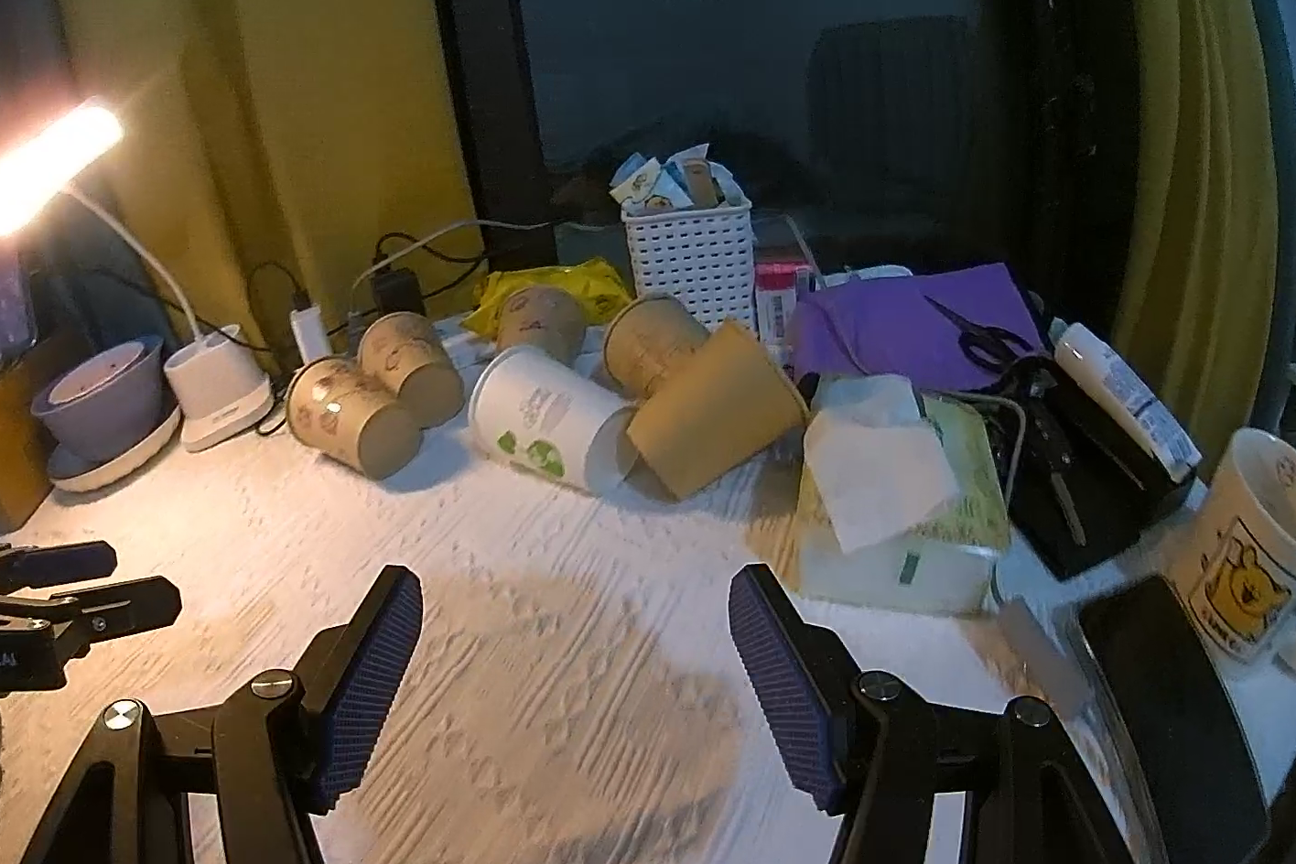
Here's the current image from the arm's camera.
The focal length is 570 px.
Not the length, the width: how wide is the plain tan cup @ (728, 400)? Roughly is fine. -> About 8 centimeters.
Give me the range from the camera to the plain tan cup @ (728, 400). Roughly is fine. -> About 26 centimeters.
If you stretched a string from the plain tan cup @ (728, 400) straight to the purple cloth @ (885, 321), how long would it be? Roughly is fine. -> About 19 centimeters.
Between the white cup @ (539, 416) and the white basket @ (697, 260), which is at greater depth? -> The white basket.
